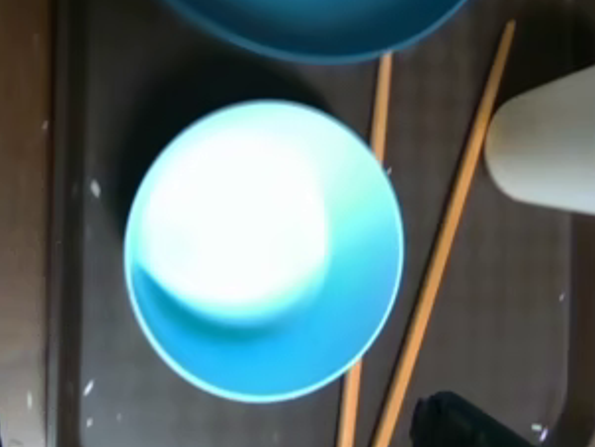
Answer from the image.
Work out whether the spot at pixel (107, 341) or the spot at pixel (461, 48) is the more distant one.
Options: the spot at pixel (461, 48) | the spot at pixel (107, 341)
the spot at pixel (461, 48)
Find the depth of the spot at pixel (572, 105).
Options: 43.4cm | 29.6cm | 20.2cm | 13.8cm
29.6cm
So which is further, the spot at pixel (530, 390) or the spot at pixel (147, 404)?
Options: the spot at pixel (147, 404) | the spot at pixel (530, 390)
the spot at pixel (530, 390)
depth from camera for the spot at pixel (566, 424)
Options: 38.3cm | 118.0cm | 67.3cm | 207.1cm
38.3cm
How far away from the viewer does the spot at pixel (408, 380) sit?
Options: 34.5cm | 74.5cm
34.5cm
